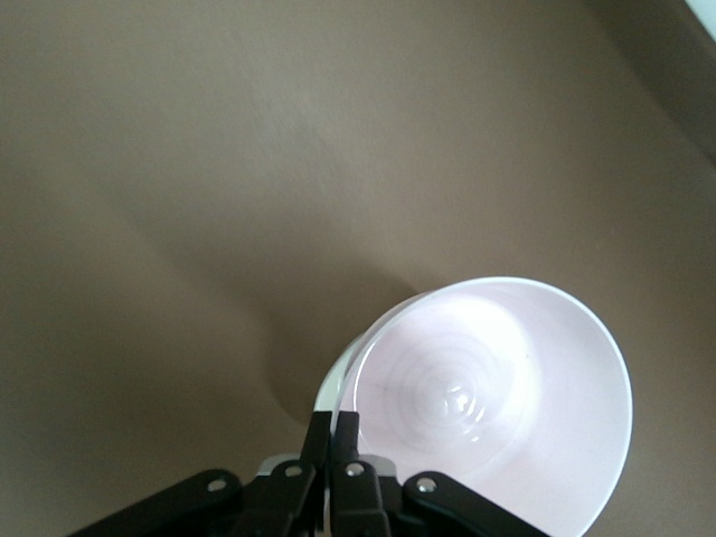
Depth comparison between the pink bowl @ (492, 402) and the point at (283, 480): which is farther?
Answer:
the pink bowl @ (492, 402)
If you measured straight from the point at (686, 242) to the pink bowl @ (492, 402) with a ruler, what would you get?
Answer:
22.0 centimeters
nearer the camera? the point at (653, 503) or the point at (627, 100)
Answer:
the point at (627, 100)
What depth does the camera see the point at (686, 242) at?
Answer:
31.0 centimeters
How far does the camera sit from the point at (197, 69)?
Answer:
25.2 centimeters
Is the point at (610, 176) more remote from the camera than the point at (365, 380)?
Answer:
yes
How far is the point at (610, 176) located from the point at (197, 69)?
Answer:
27.4 centimeters
